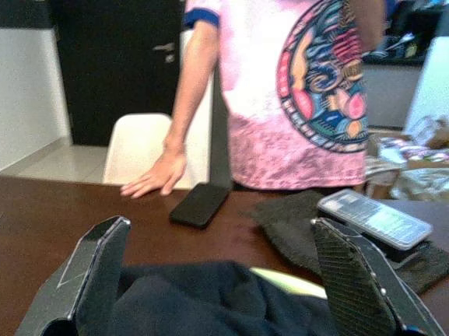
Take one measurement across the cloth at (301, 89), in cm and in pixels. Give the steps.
Real span ≈ 32.1 cm
Edges: (223, 96), (362, 85)
Span in pixels = √((362 − 223)² + (96 − 85)²) = 139 px
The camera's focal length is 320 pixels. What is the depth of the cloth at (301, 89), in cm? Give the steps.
Depth = focal length × real span ÷ span in pixels = 320 × 32.1 ÷ 139 = 73.9 cm
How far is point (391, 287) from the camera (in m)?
0.07
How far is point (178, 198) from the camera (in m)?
0.71
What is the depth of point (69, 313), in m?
0.07
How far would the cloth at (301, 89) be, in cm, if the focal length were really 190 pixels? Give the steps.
Depth = focal length × real span ÷ span in pixels = 190 × 32.1 ÷ 139 = 43.9 cm
